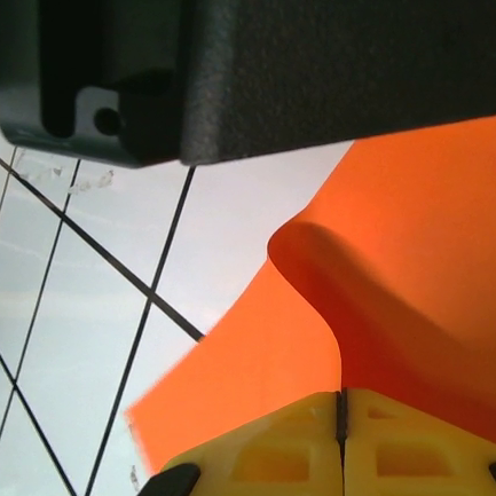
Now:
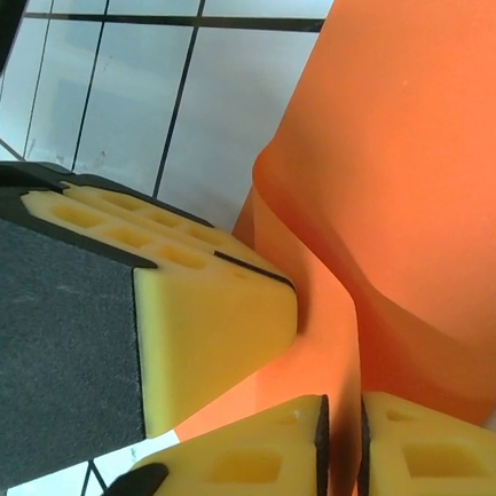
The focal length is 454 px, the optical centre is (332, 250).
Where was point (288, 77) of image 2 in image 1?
hidden
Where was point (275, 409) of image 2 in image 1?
on the gripper
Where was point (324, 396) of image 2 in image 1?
on the gripper
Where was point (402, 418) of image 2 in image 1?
on the gripper
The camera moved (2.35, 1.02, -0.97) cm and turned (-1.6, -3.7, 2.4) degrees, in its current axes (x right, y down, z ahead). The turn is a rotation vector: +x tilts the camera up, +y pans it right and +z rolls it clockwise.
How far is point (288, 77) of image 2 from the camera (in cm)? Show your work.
In image 1: hidden, so can't triangulate
Estimated depth ≈ 13.7 cm
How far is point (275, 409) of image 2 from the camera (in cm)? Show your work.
In image 1: it moves with the camera, so can't triangulate
Estimated depth ≈ 8.2 cm
